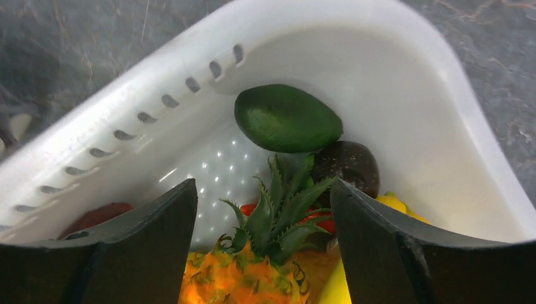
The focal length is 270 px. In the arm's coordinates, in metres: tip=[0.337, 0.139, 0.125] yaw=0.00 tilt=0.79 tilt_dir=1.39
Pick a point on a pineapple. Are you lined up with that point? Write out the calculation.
Pineapple: at (253, 272)
Going straight down, the gripper lands at: (244, 157)
Offset right in the image ~ -0.004 m
Offset up in the image ~ -0.058 m
Image right, in the arm's axes = (cos(yaw), sin(yaw)) = (cos(0.00), sin(0.00)) = (1.000, 0.000)
Image up, in the arm's axes = (-sin(yaw), cos(yaw)) = (0.000, 1.000)
Move = offset right * image right + offset up * image up = -0.004 * (1.000, 0.000) + (-0.058) * (0.000, 1.000) = (-0.004, -0.058) m
Target = tip + move = (0.337, 0.139) + (-0.004, -0.058) = (0.333, 0.081) m
Length of the move = sqrt((-0.004)**2 + (-0.058)**2) = 0.058 m
Lined up (within 0.02 m)? 0.058 >= 0.02, so no
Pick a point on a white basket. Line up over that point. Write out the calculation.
White basket: at (126, 120)
Going straight down, the gripper lands at: (244, 157)
Offset right in the image ~ -0.059 m
Offset up in the image ~ 0.034 m
Image right, in the arm's axes = (cos(yaw), sin(yaw)) = (cos(0.00), sin(0.00)) = (1.000, 0.000)
Image up, in the arm's axes = (-sin(yaw), cos(yaw)) = (0.000, 1.000)
Move = offset right * image right + offset up * image up = -0.059 * (1.000, 0.000) + 0.034 * (0.000, 1.000) = (-0.059, 0.034) m
Target = tip + move = (0.337, 0.139) + (-0.059, 0.034) = (0.278, 0.173) m
Length of the move = sqrt((-0.059)**2 + 0.034**2) = 0.068 m
Lined up before the move (within 0.02 m)? 0.068 >= 0.02, so no
